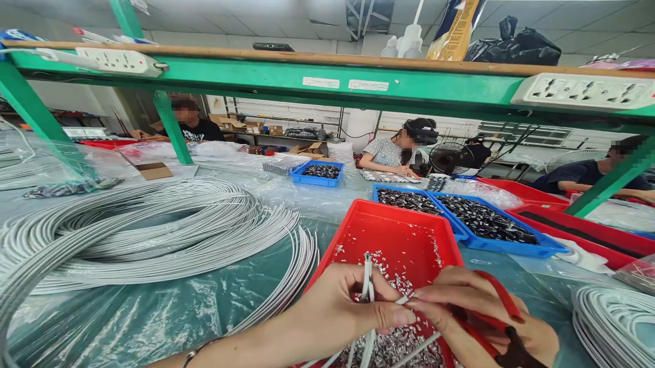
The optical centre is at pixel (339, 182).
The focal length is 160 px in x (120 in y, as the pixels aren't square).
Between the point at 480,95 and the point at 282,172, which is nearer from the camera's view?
the point at 480,95

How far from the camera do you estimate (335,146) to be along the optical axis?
2.55 m

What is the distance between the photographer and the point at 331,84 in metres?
0.31

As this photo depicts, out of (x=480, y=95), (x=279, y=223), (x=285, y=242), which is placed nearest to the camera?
(x=480, y=95)

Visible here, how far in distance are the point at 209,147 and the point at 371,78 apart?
1115 millimetres

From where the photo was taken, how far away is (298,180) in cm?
80.6

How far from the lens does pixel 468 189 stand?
79.4 centimetres

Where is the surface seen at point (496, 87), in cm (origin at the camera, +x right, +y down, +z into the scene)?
(27.2, -21.9, 27.7)

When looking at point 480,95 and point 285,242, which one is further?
point 285,242

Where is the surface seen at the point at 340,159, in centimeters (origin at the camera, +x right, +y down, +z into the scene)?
(0.7, -47.7, 245.3)

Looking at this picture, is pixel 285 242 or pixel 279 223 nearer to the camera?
pixel 285 242

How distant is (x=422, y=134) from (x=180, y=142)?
129.1cm

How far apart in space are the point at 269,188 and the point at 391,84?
64.0cm

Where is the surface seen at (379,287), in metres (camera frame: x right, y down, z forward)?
(0.035, 0.122, 0.141)

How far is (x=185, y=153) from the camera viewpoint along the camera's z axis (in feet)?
2.83

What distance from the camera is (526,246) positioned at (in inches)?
17.76

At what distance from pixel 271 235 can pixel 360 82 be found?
1.669 ft

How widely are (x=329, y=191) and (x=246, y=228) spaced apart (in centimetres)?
38.6

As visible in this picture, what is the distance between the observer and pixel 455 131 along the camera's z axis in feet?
8.97

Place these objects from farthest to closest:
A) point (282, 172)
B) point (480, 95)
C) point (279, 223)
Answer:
point (282, 172)
point (279, 223)
point (480, 95)

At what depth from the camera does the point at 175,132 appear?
779mm

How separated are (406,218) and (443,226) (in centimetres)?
9.1

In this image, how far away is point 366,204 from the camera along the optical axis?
0.47 m
